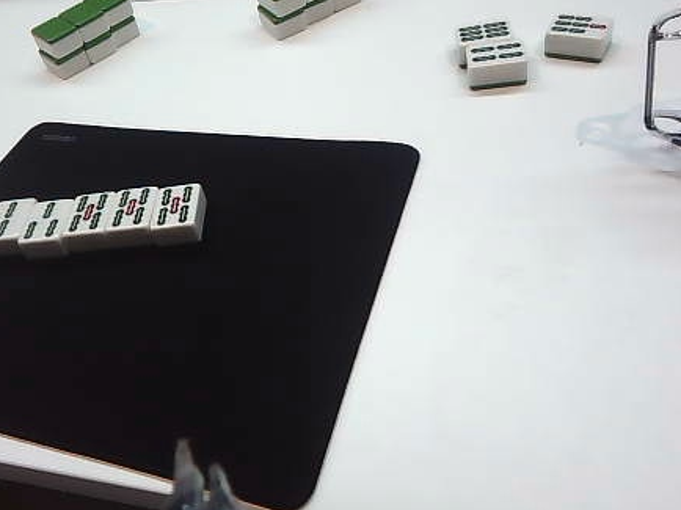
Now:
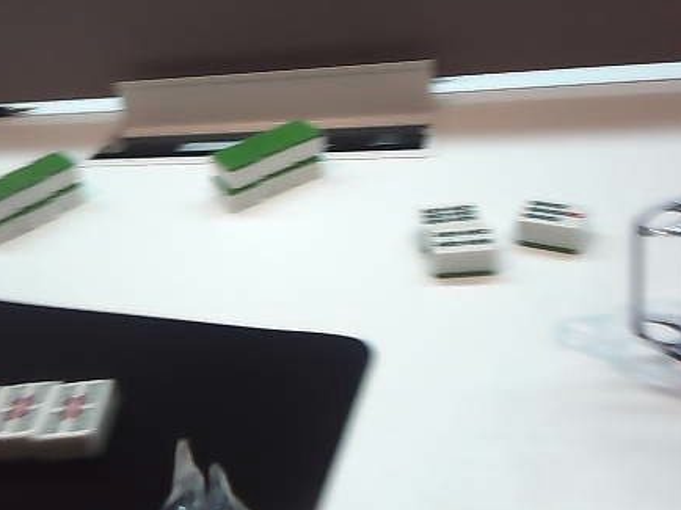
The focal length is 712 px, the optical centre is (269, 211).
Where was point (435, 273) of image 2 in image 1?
[470, 86]
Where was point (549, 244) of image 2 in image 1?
[574, 54]
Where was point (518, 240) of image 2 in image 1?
[545, 52]
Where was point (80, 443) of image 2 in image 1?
[188, 231]
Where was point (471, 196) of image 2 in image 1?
[501, 14]
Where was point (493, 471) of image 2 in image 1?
[520, 237]
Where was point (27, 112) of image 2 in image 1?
out of view
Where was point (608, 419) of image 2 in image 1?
[615, 195]
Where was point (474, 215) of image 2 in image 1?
[504, 31]
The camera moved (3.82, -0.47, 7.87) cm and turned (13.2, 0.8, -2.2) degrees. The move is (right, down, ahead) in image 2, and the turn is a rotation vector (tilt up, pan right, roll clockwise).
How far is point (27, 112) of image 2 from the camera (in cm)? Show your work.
Same point in image 1: out of view, so can't triangulate
Depth ≈ 97.9 cm
